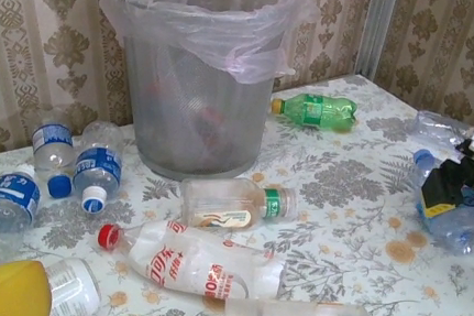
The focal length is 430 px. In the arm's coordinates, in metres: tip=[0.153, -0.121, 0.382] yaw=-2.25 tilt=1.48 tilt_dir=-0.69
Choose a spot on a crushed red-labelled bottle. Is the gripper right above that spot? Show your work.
Crushed red-labelled bottle: at (182, 258)
Where the gripper would land: below the picture
Error right in the picture ≈ -0.058 m
Error up in the picture ≈ 0.281 m
Picture right, in the arm's axes = (cos(yaw), sin(yaw)) = (cos(-2.25), sin(-2.25)) = (-0.628, -0.778)
Picture up, in the arm's axes = (-sin(yaw), cos(yaw)) = (0.778, -0.628)
Move = error right × picture right + error up × picture up = -0.058 × (-0.628, -0.778) + 0.281 × (0.778, -0.628) = (0.255, -0.131) m
New position = tip + move = (0.153, -0.121) + (0.255, -0.131) = (0.408, -0.252) m
Length of the move = √(0.255² + (-0.131)²) = 0.287 m
Lined up (within 0.02 m)? 0.287 ≥ 0.02, so no
